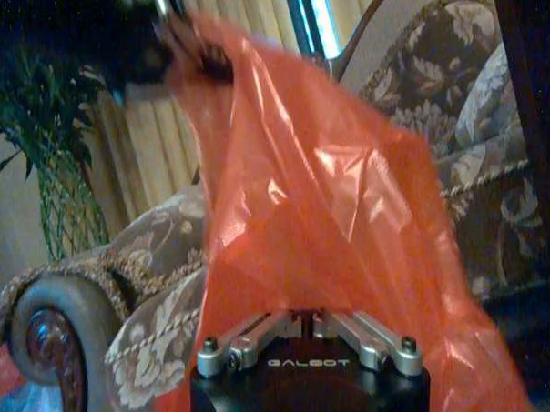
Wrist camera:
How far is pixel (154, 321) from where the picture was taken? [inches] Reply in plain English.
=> Seen from the camera, pixel (154, 321) lies at a depth of 28.1 inches.
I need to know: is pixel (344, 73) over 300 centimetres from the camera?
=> no
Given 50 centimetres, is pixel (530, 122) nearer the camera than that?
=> yes
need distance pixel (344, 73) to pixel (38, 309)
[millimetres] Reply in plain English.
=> The straight-line distance between pixel (344, 73) and pixel (38, 309) is 1430 millimetres.
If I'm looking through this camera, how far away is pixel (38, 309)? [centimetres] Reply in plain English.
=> The distance between the lens and pixel (38, 309) is 82.0 centimetres.
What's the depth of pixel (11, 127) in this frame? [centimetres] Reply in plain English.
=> The estimated depth of pixel (11, 127) from the camera is 162.8 centimetres.
